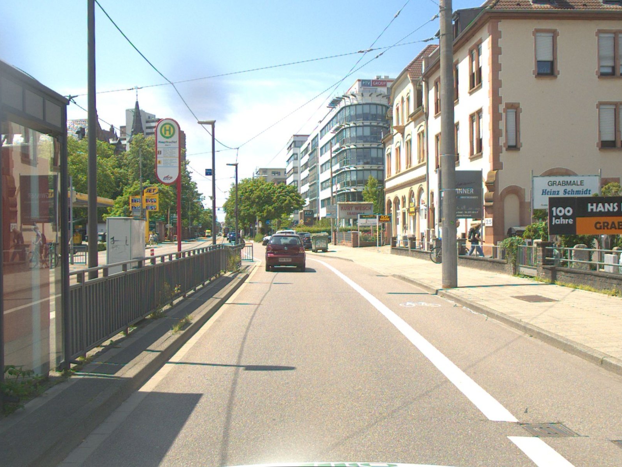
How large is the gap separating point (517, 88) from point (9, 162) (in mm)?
28690

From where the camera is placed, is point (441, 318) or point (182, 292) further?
point (182, 292)

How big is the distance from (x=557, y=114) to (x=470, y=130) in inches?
183

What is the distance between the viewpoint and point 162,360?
733 cm

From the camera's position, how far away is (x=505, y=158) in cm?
3019

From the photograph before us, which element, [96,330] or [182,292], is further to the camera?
[182,292]

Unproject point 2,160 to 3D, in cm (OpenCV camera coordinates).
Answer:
(-241, -54, 491)

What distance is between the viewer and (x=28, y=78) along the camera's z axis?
6089 millimetres

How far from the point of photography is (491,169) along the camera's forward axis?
99.7 ft

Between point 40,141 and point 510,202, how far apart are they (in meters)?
27.6

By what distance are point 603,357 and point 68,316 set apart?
6118mm

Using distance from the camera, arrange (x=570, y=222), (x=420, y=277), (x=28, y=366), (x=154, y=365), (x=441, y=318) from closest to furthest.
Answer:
(x=28, y=366) < (x=154, y=365) < (x=441, y=318) < (x=570, y=222) < (x=420, y=277)

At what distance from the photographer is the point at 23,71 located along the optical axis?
612 centimetres

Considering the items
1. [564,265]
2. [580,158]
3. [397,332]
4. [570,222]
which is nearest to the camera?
[397,332]

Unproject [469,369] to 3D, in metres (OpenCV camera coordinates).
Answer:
(1.85, 1.51, 7.32)

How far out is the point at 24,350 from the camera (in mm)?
5307

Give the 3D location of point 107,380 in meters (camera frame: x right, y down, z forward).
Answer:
(-1.93, 1.33, 5.99)

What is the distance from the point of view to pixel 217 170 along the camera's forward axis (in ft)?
63.8

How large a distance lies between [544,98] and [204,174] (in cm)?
1879

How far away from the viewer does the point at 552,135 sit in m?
30.3

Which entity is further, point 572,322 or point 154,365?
point 572,322

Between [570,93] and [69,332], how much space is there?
2943 cm

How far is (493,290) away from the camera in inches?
607
